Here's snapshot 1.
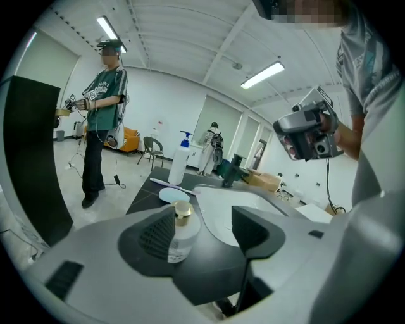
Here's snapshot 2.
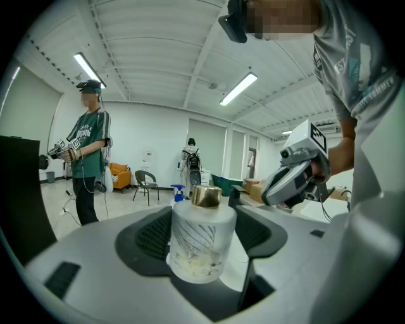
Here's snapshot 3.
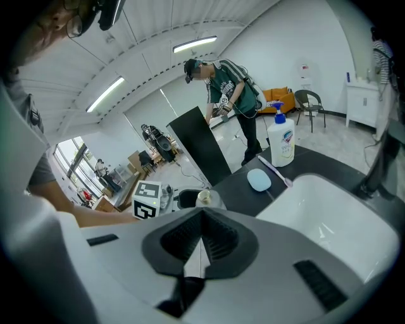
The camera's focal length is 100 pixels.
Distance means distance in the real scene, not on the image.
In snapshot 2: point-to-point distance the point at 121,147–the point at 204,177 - 255 cm.
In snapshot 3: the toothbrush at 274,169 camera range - 26 cm.
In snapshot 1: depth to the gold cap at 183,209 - 11 cm.
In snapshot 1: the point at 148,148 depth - 176 cm.
